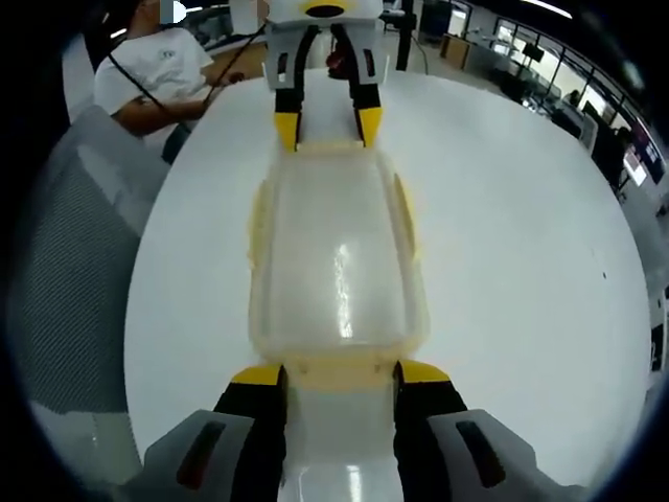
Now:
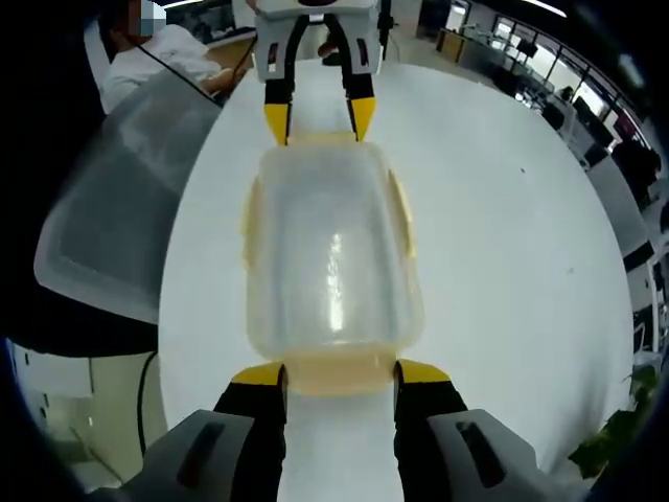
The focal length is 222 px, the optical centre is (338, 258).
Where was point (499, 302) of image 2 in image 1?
out of view
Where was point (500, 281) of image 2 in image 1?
[547, 467]
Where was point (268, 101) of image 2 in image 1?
moved
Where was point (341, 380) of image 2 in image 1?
moved
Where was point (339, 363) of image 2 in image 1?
moved
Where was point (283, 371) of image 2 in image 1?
on the gripper
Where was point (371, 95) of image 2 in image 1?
moved
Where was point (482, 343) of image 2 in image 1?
out of view
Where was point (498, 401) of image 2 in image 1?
out of view
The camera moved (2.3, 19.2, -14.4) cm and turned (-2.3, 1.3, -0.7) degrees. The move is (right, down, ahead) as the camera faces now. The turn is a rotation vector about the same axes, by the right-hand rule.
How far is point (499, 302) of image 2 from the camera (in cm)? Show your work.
Same point in image 1: out of view, so can't triangulate
Depth: about 20.3 cm
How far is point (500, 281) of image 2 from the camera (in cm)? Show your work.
Same point in image 1: (547, 467)
Lens distortion: too large to triangulate
Depth: about 21.2 cm
